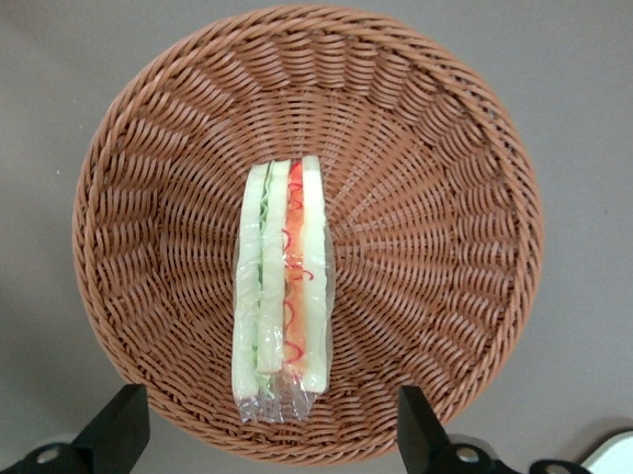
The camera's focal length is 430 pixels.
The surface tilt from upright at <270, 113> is 87°.
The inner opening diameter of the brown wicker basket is 0.272 m.
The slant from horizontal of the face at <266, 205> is 46°.
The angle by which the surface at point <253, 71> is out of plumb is 29°.
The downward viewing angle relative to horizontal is 80°.
